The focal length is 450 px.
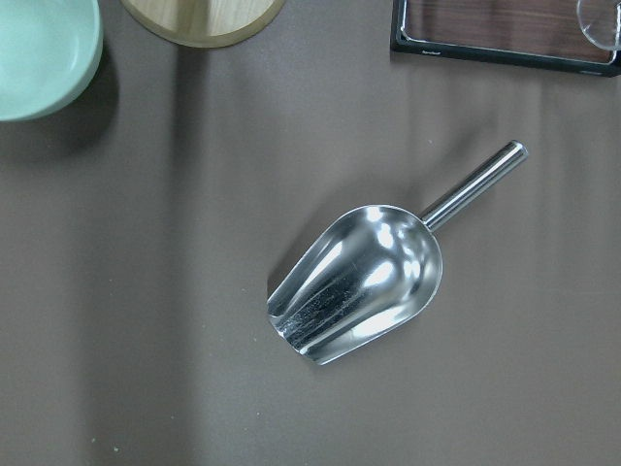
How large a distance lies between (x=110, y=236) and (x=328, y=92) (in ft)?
0.688

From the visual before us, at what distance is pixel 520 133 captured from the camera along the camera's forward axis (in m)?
0.385

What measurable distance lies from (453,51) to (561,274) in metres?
0.214

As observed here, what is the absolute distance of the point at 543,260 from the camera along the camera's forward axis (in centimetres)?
39.2

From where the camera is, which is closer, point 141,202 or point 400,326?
point 141,202

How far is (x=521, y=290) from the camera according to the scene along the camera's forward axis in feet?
1.284

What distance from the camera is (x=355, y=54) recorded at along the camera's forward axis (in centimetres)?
36.8

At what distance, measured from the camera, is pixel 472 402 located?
1.286 ft

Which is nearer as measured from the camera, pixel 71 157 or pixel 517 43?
pixel 71 157

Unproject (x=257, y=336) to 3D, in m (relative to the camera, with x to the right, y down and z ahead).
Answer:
(-0.045, 0.087, 0.372)

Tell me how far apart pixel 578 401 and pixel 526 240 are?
0.155m

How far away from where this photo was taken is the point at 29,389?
356 mm

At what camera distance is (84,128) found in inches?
13.76

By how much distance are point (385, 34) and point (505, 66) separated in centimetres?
10.6

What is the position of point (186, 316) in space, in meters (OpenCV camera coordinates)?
(-0.102, 0.070, 0.365)

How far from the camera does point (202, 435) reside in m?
0.371

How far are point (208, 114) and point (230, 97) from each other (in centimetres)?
2.2

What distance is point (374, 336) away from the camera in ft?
1.201

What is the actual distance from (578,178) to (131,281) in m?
0.389

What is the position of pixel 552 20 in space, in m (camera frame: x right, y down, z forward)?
(0.204, -0.179, 0.379)
